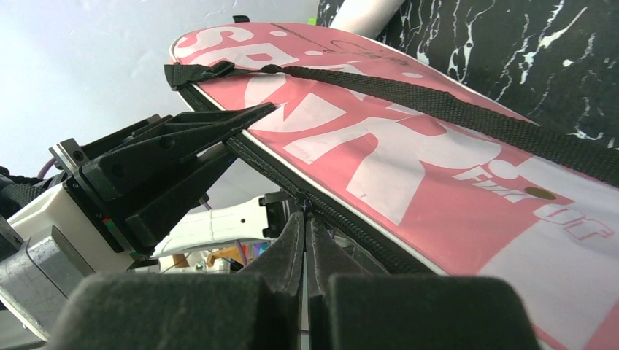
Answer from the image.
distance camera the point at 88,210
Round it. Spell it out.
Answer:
seventeen centimetres
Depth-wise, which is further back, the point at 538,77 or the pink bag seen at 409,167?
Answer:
the point at 538,77
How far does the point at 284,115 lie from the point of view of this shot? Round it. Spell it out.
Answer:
twenty centimetres
